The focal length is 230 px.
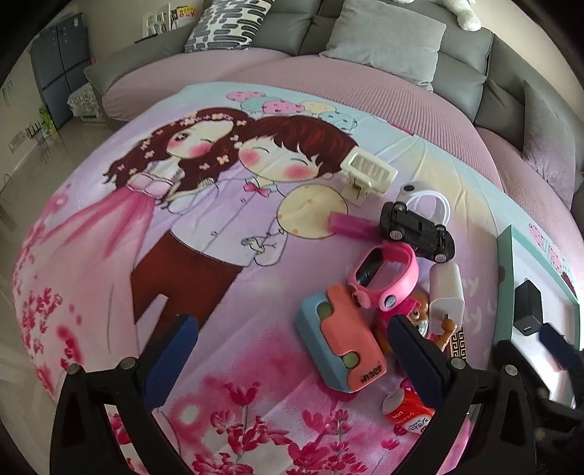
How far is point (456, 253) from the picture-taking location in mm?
188

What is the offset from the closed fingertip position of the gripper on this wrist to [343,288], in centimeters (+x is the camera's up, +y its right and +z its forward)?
(1.0, 3.5, 1.6)

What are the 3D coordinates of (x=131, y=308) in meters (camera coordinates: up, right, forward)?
(-0.045, -0.126, 0.140)

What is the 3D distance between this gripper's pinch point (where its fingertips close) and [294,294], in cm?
3.0

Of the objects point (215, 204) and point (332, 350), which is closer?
point (332, 350)

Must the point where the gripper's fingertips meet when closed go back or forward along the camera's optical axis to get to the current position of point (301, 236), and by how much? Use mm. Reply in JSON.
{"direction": "forward", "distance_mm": 55}

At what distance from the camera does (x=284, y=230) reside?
187 mm

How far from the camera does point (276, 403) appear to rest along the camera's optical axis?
0.12m

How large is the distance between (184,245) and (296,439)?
17.0cm

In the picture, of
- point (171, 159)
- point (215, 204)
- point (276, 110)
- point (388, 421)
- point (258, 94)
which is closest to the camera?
point (388, 421)

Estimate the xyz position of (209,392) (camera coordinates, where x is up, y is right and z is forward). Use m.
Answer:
(-0.094, -0.054, 0.121)

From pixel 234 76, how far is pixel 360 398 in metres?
0.66

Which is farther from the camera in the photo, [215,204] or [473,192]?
[473,192]

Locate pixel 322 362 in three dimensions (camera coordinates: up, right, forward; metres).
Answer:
(-0.069, 0.019, 0.127)

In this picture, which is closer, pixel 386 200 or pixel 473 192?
pixel 386 200

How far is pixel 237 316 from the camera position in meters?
0.15

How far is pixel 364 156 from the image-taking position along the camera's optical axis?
198 mm

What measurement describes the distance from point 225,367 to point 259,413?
0.04 m

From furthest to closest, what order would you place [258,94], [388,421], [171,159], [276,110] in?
[258,94]
[276,110]
[171,159]
[388,421]

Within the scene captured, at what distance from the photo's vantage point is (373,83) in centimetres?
42.8

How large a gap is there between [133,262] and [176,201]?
7.2 cm

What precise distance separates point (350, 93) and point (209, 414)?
21.63 inches

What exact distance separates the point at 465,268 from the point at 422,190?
0.325ft

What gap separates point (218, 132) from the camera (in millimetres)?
245

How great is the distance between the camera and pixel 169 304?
0.482ft

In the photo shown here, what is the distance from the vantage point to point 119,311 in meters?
0.14

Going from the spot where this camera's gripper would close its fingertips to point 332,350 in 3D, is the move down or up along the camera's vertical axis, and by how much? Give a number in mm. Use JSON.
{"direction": "down", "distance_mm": 26}
